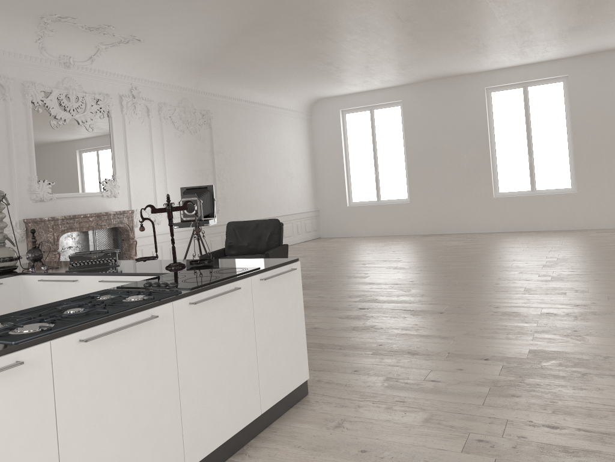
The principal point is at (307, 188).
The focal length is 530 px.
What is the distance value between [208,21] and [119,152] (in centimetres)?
266

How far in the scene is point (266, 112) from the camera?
1276 cm

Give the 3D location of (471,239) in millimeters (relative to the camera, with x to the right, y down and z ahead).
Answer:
(3581, 1103, 11573)

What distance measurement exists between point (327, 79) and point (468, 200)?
4501 millimetres

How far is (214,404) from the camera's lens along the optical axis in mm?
2599

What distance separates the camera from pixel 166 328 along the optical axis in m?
2.35

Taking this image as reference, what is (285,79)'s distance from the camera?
11.8 m

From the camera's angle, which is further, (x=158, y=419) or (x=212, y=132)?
(x=212, y=132)

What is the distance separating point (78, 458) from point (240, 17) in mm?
6473

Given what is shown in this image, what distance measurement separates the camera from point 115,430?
2.06 m

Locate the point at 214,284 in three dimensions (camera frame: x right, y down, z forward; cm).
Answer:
(-47, 48, 267)

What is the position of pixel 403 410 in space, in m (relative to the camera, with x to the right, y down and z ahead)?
(0.56, 1.29, 3.09)

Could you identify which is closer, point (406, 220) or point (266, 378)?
point (266, 378)

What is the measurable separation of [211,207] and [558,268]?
16.4ft

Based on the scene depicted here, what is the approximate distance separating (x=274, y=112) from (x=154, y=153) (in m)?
4.41

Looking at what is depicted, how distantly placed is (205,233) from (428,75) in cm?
639

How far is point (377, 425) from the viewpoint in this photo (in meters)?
2.93

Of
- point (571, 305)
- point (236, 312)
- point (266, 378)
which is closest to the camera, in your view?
point (236, 312)

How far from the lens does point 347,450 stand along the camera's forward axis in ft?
8.76

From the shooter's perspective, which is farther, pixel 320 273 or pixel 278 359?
pixel 320 273

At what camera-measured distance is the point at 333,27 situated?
8.27 meters

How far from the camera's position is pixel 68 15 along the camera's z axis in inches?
271

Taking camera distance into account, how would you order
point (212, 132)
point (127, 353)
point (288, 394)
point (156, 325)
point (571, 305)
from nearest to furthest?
point (127, 353) < point (156, 325) < point (288, 394) < point (571, 305) < point (212, 132)
